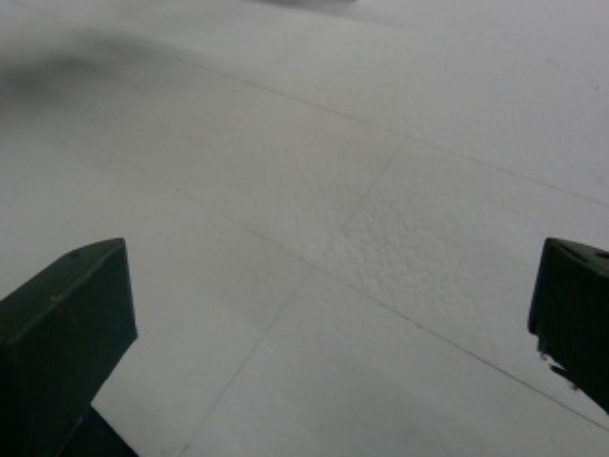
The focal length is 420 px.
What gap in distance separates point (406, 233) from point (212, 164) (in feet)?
0.399

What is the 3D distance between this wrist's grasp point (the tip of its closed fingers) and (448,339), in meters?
0.090

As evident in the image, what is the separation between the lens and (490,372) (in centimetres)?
16.4

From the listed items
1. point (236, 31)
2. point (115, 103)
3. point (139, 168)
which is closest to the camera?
point (139, 168)

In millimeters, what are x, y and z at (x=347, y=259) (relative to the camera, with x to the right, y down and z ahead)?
(20, 15, 200)

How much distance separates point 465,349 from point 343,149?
123 mm

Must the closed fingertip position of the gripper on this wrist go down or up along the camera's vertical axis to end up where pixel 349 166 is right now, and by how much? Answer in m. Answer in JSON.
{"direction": "up", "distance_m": 0.041}

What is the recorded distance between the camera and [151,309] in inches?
8.06

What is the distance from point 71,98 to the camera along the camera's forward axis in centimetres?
31.1

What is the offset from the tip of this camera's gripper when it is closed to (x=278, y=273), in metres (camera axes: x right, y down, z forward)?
(-0.018, 0.016, 0.090)

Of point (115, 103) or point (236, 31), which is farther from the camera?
point (236, 31)

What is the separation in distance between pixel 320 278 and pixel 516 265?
0.087 m

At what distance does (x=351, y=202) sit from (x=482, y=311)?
81 millimetres

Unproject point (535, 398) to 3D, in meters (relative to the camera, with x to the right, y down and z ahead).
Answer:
(0.086, 0.064, 0.156)

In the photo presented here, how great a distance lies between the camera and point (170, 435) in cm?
17.2

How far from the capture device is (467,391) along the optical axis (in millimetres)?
162

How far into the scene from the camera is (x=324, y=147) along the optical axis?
0.240 metres

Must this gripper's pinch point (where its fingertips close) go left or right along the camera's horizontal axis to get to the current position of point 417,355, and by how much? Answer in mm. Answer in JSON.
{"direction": "right", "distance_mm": 41}

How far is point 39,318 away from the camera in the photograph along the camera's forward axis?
0.196 feet

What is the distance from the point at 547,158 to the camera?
8.27 inches

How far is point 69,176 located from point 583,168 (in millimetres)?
296

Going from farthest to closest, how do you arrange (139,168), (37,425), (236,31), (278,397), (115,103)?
(236,31)
(115,103)
(139,168)
(278,397)
(37,425)

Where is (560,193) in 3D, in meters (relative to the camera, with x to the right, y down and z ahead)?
(0.122, -0.017, 0.199)

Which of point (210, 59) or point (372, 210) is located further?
point (210, 59)

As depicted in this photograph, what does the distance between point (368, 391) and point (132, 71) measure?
0.286m

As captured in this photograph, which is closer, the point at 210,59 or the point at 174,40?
the point at 210,59

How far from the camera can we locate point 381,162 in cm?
22.7
